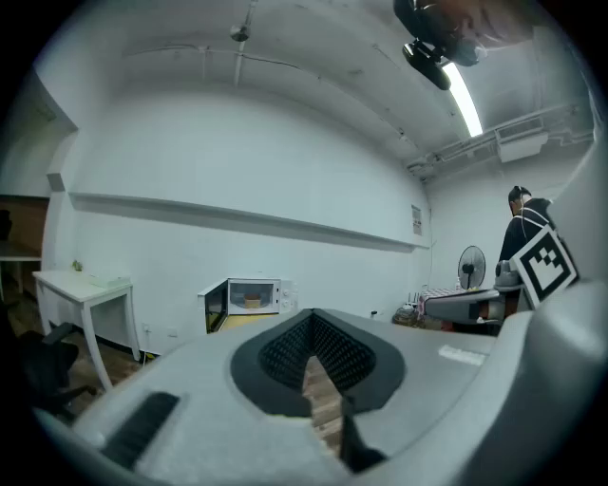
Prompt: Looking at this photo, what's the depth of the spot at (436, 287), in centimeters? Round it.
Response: About 232 centimeters from the camera.

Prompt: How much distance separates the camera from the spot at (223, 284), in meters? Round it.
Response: About 0.74 meters from the camera.

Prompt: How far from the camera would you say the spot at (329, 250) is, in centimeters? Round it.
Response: 165 centimeters from the camera.

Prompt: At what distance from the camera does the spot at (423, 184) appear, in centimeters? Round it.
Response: That's 274 centimeters.

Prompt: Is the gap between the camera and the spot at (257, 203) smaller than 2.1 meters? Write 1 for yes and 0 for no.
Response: 1

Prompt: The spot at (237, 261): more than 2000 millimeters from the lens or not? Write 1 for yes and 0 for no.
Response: 0

